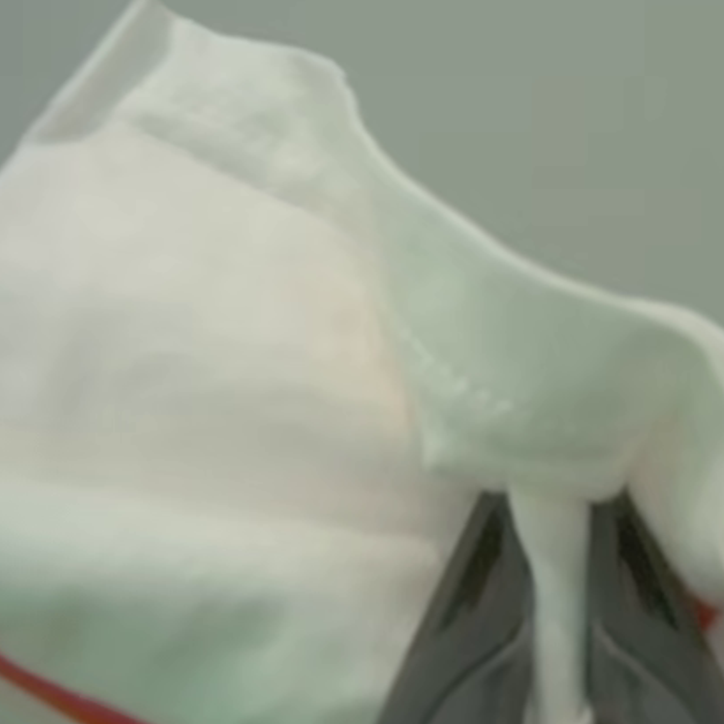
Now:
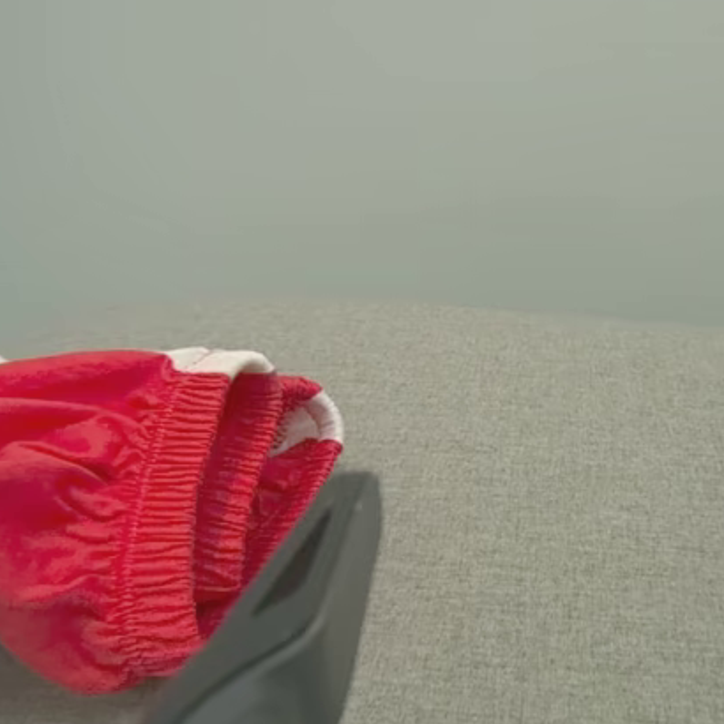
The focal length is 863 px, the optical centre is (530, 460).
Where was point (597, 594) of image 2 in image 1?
out of view
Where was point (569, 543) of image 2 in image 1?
out of view
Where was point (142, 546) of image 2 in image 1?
out of view
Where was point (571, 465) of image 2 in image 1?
out of view
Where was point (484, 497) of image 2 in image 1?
out of view
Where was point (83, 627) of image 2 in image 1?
out of view
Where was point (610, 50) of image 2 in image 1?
out of view
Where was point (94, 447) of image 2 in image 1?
out of view
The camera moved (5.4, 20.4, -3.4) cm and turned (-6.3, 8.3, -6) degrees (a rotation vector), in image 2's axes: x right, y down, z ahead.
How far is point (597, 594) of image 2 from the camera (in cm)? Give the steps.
Match in image 1: out of view, so can't triangulate
Estimated depth ≈ 25.4 cm
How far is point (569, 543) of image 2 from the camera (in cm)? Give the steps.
Match in image 1: out of view, so can't triangulate
Estimated depth ≈ 27.2 cm
